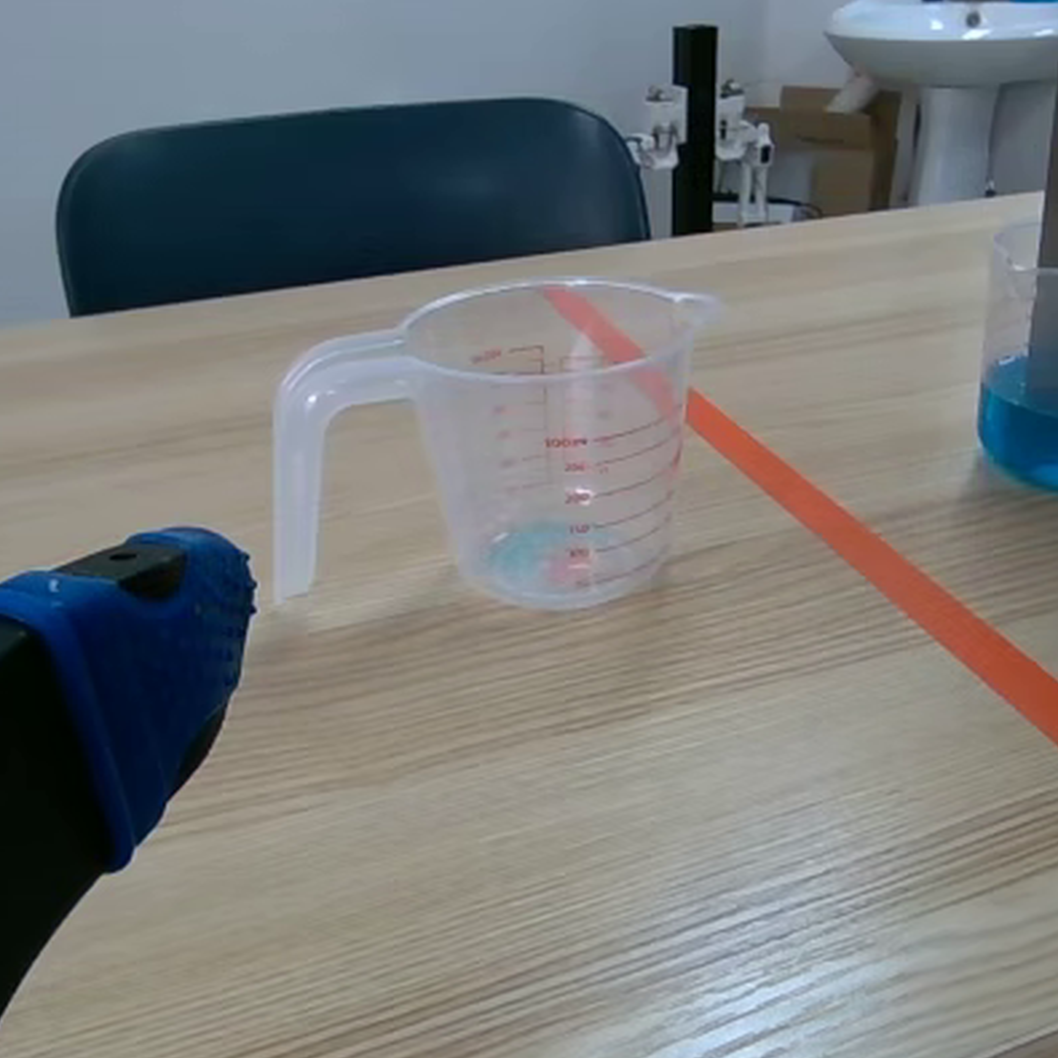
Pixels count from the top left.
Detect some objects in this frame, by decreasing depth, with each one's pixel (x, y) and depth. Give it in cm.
- cardboard box: [850, 156]; 249.6 cm
- dark blue chair: [250, 204]; 75.4 cm
- clear plastic measuring cup: [553, 413]; 29.4 cm

